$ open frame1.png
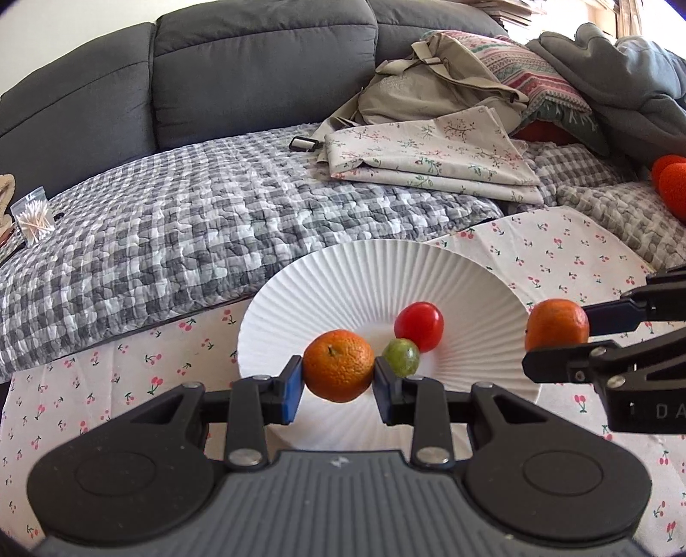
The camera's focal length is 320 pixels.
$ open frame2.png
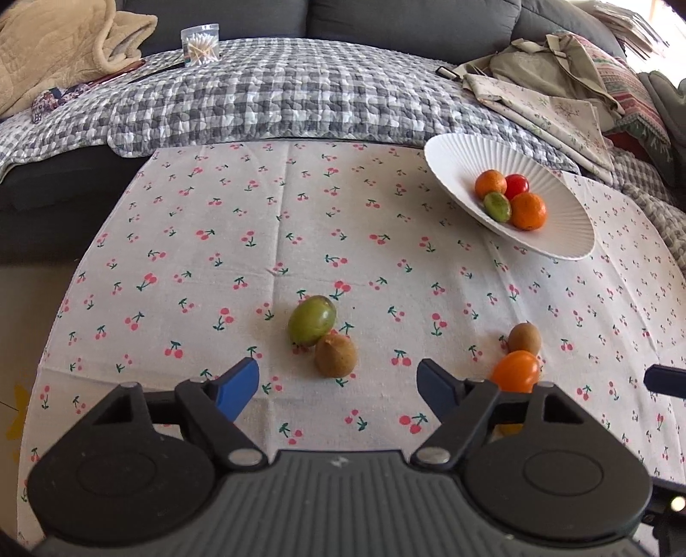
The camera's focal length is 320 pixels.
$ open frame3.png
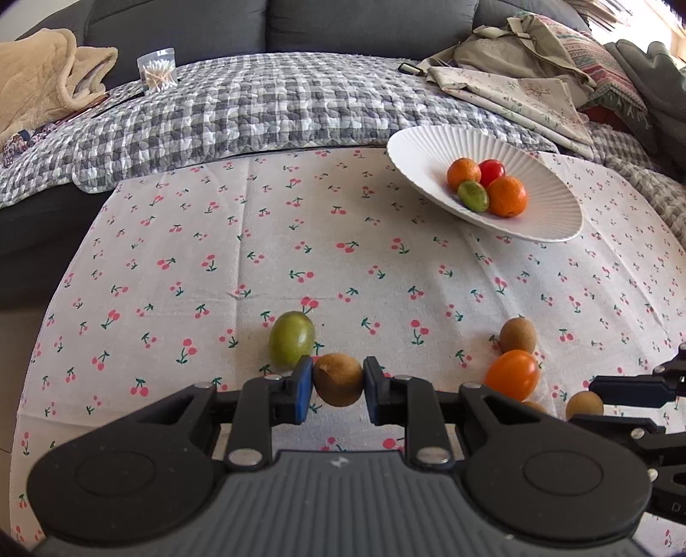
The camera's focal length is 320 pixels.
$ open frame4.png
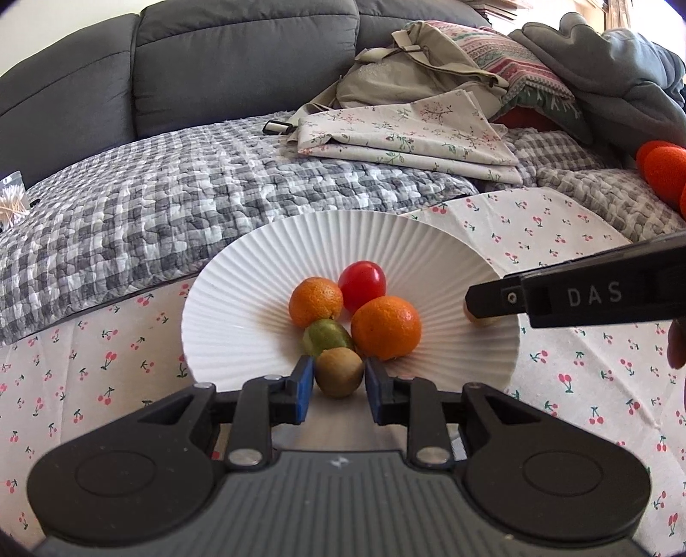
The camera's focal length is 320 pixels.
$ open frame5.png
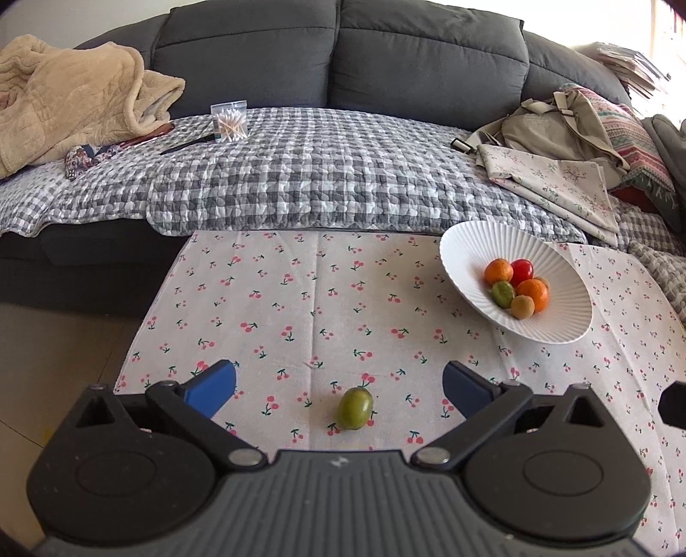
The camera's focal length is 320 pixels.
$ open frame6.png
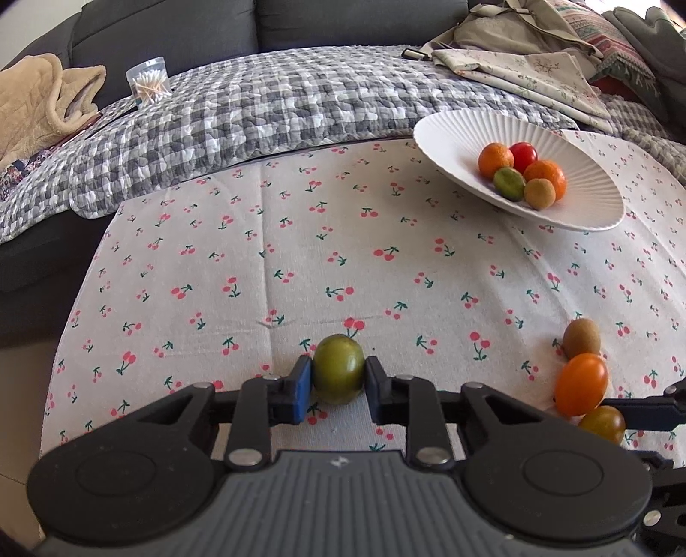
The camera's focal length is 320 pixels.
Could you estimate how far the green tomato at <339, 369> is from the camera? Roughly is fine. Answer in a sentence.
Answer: It's about 140 mm away.
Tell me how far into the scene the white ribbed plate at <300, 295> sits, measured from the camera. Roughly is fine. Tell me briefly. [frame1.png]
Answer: Looks like 258 mm.
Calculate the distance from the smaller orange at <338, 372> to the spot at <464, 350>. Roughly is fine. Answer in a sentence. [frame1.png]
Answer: I get 134 mm.
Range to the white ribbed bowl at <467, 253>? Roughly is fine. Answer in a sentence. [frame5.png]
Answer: It's 382 mm away.
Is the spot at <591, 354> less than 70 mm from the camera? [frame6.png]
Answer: no
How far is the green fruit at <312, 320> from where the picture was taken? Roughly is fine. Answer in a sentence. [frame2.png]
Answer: That's 197 mm.
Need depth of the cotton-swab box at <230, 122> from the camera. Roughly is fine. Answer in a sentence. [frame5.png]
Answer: It's 532 mm away.
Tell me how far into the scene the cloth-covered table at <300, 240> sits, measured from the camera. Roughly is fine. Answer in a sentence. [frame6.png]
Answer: It's roughly 243 mm from the lens.
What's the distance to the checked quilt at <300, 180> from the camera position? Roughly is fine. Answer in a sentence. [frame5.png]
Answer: That's 442 mm.
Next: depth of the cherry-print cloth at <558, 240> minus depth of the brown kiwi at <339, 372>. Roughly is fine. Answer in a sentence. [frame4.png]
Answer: The gap is 157 mm.
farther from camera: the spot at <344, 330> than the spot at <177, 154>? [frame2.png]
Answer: no
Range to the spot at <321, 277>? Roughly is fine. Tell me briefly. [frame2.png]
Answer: Estimated at 246 mm.
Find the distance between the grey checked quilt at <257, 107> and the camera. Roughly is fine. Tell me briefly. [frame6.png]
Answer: Around 322 mm.
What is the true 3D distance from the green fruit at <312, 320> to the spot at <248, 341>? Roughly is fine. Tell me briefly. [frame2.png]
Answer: approx 47 mm
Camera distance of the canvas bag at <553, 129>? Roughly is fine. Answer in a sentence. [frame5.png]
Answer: It's 610 mm away.
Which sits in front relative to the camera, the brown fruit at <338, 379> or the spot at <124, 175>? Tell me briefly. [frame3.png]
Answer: The brown fruit at <338, 379>, it seems.
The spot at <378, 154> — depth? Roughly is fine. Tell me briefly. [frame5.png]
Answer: 498 mm from the camera.
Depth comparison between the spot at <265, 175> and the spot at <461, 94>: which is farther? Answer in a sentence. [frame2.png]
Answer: The spot at <461, 94> is the farther one.
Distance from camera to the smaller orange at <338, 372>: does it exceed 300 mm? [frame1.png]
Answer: no
